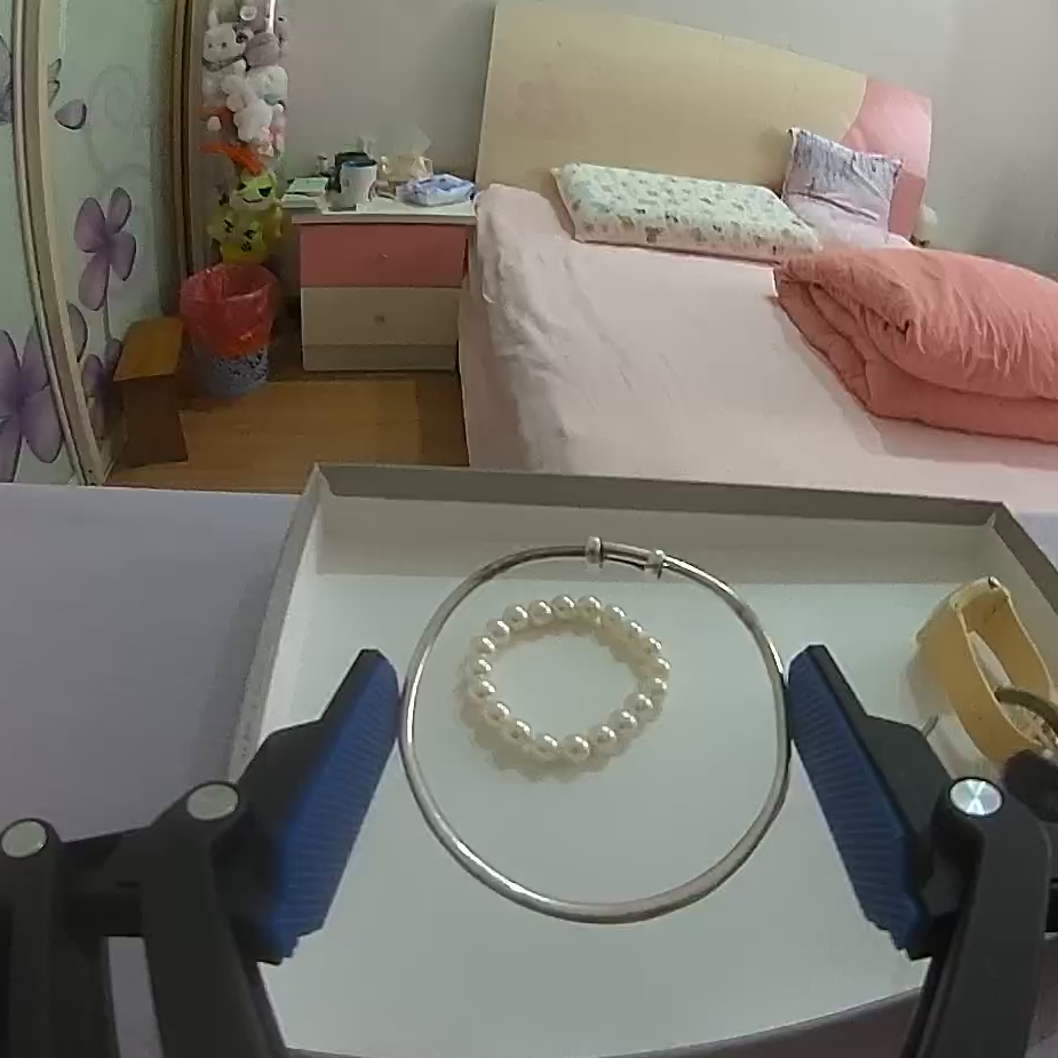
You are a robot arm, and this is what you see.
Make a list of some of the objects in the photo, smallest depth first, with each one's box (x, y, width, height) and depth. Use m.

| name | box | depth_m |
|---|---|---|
| white pearl bracelet | [460, 595, 210, 170] | 0.250 |
| wooden stool | [114, 317, 75, 150] | 1.283 |
| red trash bin | [180, 264, 99, 132] | 1.487 |
| white floral pillow | [555, 164, 265, 98] | 1.586 |
| pink and white nightstand | [286, 197, 190, 174] | 1.673 |

